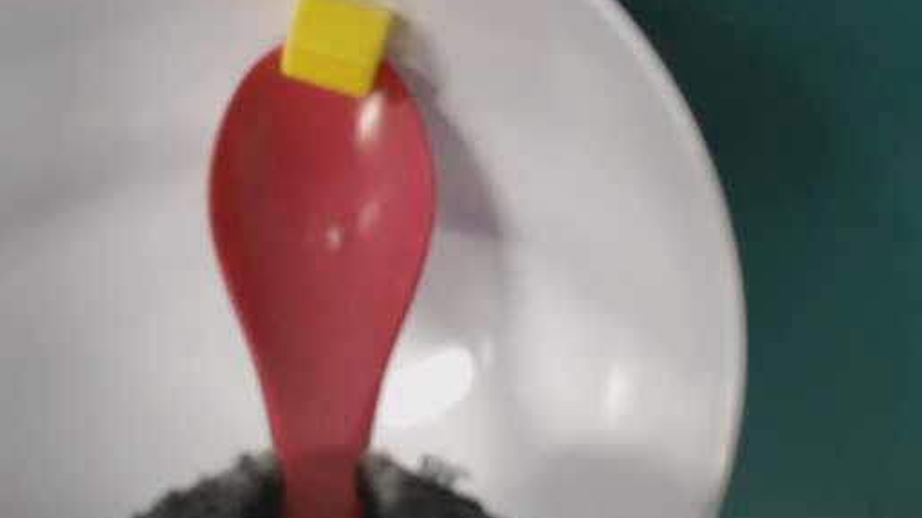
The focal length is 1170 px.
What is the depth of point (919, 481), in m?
0.227
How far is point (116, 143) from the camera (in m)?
0.210
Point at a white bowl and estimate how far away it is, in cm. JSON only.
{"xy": [9, 360], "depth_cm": 21.6}
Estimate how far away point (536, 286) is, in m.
0.203
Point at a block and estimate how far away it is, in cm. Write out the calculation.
Position in the image: (334, 46)
Edges: (290, 26), (381, 57)
Size in the image = sqrt((381 - 290)^2 + (57 - 26)^2) = 96 px
Physical size: about 1.5 cm
Distance from the camera = focal length * physical size / size in the image = 1170 * 1.5 / 96 = 18.3 cm
